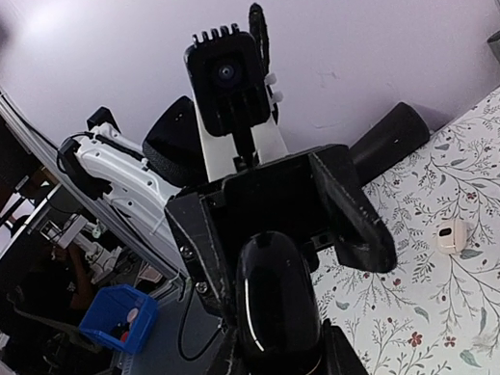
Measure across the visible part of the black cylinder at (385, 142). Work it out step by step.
Real span ≈ 8.5 cm
Edge pixels: (374, 126), (398, 161)
Span in pixels = √((398 − 374)² + (161 − 126)²) = 42 px
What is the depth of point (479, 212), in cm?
42.0
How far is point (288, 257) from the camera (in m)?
0.09
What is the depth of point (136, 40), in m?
0.56
